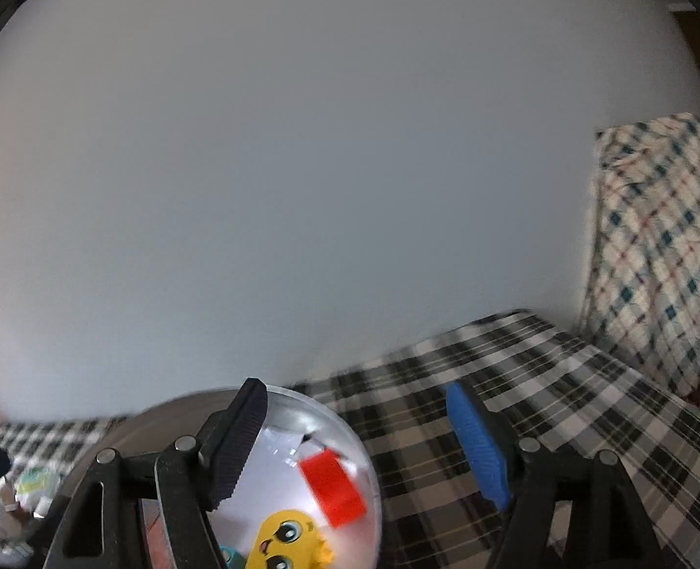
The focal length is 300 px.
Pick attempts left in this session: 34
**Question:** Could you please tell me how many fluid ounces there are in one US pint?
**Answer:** There are 16 US fluid ounces in one US pint.

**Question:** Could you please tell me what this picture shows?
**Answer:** The picture shows a gripper above a black and white checked cloth, with a round dish holding a red block and a yellow toy with a cartoon face, in front of a plain grey wall.

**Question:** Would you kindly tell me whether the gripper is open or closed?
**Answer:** The gripper is open.

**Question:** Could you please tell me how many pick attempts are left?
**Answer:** 34 pick attempts.

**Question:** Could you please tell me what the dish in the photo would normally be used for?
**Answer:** Holding food or other items.

**Question:** quick q: the point near (335, 487) farther from cam than point (158, 294)? Return a boolean.
**Answer:** False

